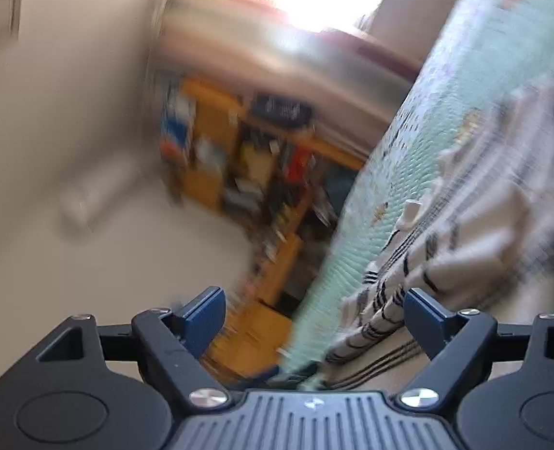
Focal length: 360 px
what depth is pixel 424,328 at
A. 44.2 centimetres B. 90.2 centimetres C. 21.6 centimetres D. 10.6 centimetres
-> D
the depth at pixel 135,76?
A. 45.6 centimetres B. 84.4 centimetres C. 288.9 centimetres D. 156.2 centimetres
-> C
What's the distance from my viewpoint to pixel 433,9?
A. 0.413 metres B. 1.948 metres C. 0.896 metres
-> B
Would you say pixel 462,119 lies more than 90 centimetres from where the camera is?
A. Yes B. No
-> B
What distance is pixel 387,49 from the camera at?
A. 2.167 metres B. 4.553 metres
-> A
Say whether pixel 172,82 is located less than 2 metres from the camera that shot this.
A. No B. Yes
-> A
